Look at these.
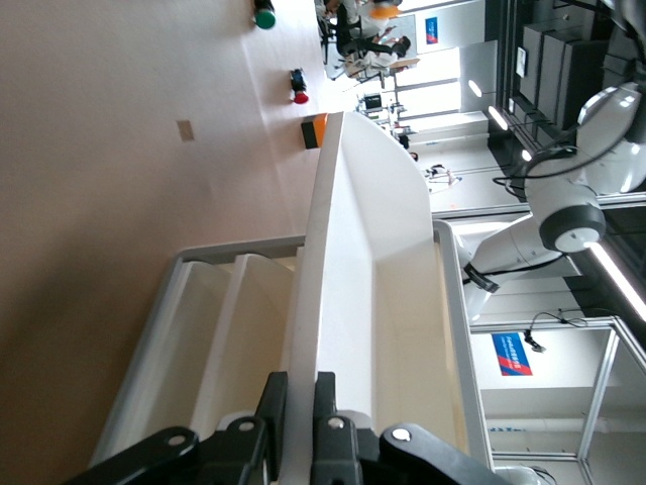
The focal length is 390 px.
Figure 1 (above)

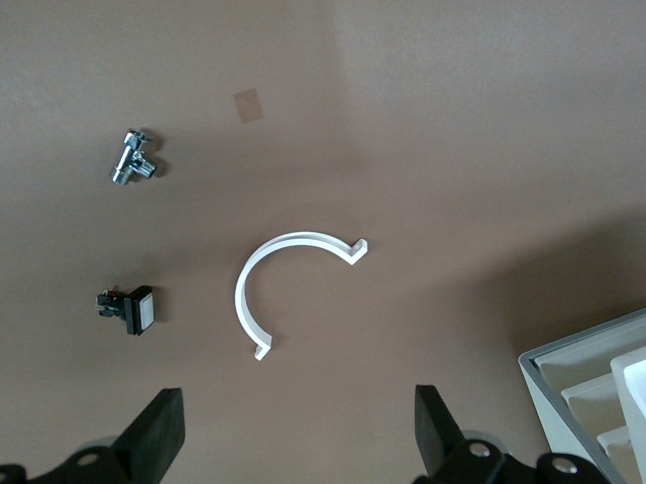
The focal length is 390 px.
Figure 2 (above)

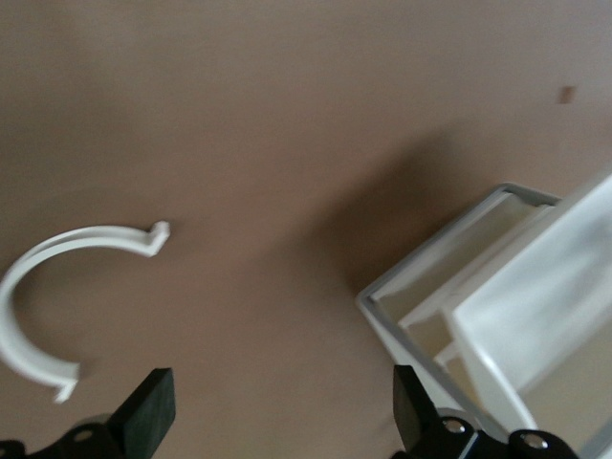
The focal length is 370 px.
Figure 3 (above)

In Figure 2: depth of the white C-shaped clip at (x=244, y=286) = 458mm
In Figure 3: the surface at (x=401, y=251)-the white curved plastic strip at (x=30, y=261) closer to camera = the white curved plastic strip at (x=30, y=261)
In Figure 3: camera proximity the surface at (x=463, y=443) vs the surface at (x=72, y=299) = the surface at (x=463, y=443)
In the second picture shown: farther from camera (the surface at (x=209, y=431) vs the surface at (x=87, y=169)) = the surface at (x=209, y=431)
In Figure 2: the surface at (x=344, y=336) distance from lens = 500mm
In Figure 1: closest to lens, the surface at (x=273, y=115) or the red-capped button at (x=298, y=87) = the surface at (x=273, y=115)
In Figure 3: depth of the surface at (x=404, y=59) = 393mm
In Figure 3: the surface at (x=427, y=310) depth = 440mm
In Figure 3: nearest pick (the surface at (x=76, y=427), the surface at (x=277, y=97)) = the surface at (x=76, y=427)
